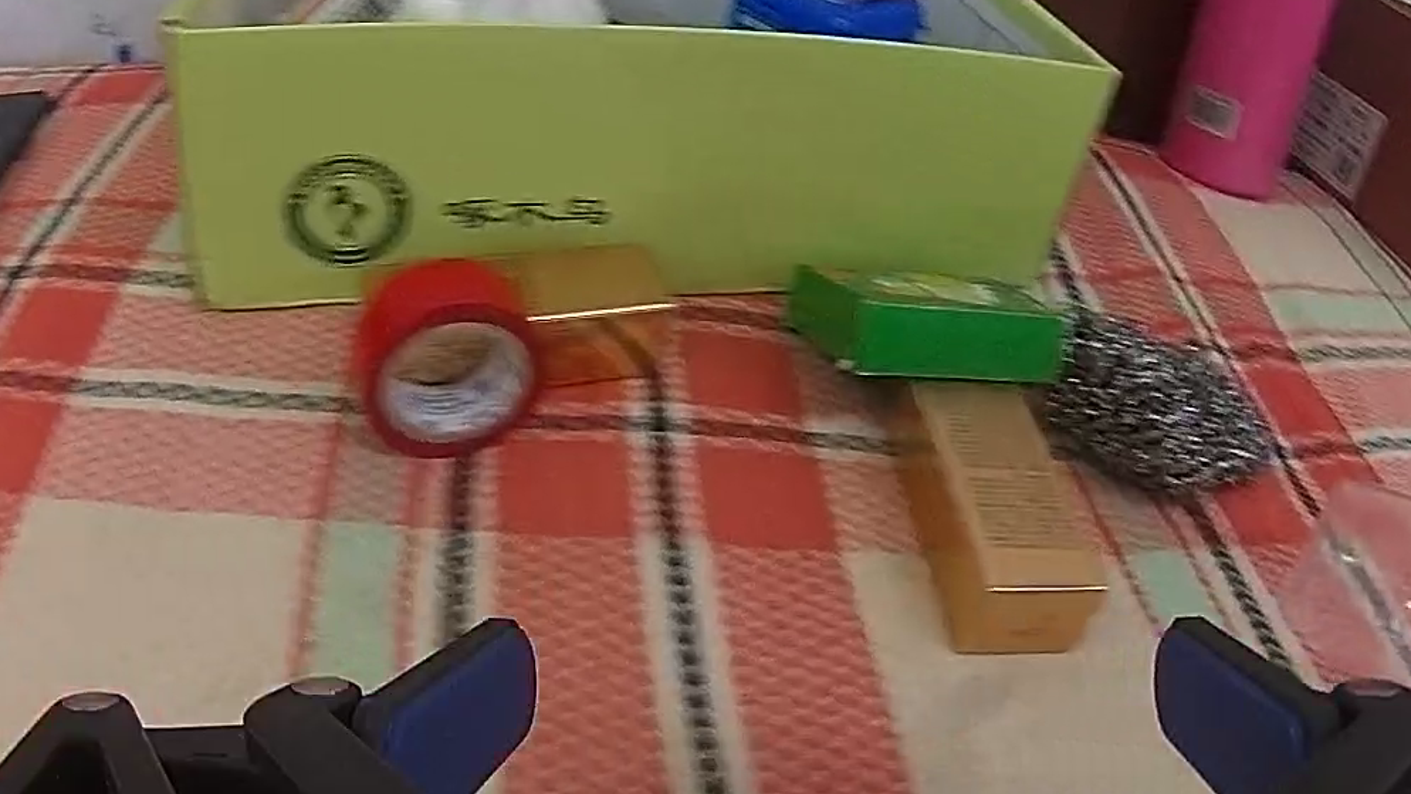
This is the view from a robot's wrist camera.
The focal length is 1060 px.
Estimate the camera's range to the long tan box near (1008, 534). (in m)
The depth is 0.239 metres.
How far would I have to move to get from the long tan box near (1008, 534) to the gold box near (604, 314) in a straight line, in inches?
I get 4.6 inches.
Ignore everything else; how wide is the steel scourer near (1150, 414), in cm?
I'd say 4.4 centimetres.
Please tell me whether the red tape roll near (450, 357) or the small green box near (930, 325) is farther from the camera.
The small green box lies farther out.
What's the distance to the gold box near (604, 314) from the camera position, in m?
That's 0.270 metres.
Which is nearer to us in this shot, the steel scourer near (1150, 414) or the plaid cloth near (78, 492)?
The plaid cloth is the nearer one.
